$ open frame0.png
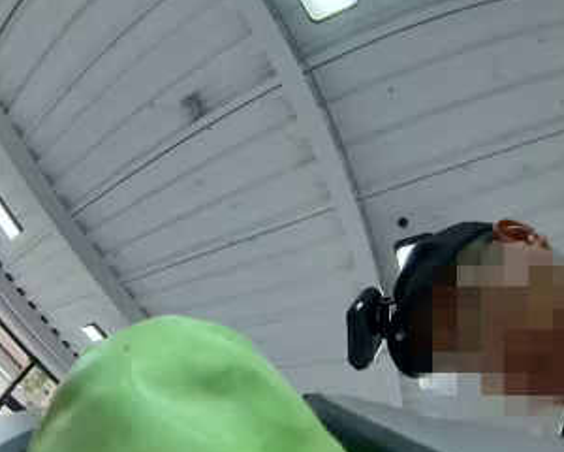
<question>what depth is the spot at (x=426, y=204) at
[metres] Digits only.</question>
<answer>1.66</answer>
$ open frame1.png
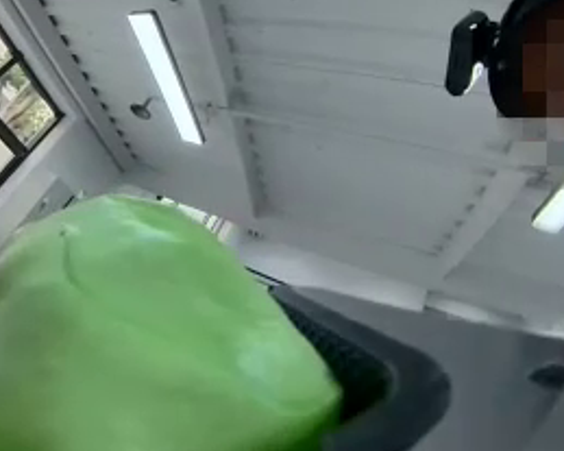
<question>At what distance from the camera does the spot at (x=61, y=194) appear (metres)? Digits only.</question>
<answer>2.71</answer>
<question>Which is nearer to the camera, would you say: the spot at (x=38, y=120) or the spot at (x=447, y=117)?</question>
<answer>spot at (x=447, y=117)</answer>
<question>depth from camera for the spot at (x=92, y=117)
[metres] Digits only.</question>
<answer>3.11</answer>
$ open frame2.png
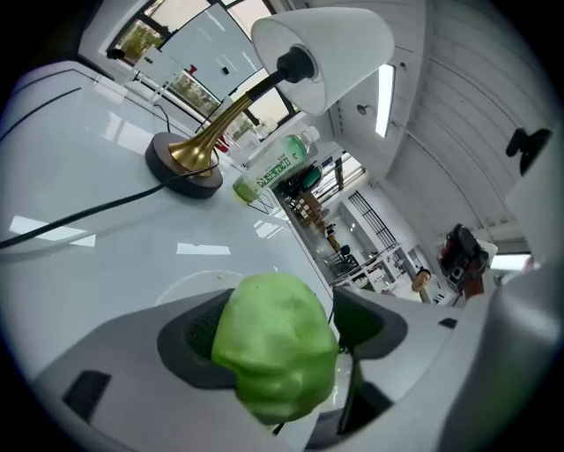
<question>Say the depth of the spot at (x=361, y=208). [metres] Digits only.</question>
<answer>6.71</answer>
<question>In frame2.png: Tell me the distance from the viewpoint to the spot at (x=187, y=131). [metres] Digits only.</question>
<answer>0.25</answer>
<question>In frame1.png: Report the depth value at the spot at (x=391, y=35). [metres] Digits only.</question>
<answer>1.66</answer>
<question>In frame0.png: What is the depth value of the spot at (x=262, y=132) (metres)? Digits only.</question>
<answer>1.55</answer>
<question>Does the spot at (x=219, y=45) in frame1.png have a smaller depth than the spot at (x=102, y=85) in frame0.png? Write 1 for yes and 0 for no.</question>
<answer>0</answer>
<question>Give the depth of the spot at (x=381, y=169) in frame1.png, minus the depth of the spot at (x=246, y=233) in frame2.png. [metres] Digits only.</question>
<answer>2.40</answer>
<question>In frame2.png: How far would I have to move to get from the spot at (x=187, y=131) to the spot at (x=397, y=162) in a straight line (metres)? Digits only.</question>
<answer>3.34</answer>
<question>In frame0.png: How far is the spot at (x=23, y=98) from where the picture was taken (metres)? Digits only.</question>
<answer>1.46</answer>
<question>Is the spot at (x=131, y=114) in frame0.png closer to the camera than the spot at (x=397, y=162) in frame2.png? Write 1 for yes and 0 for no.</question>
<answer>1</answer>
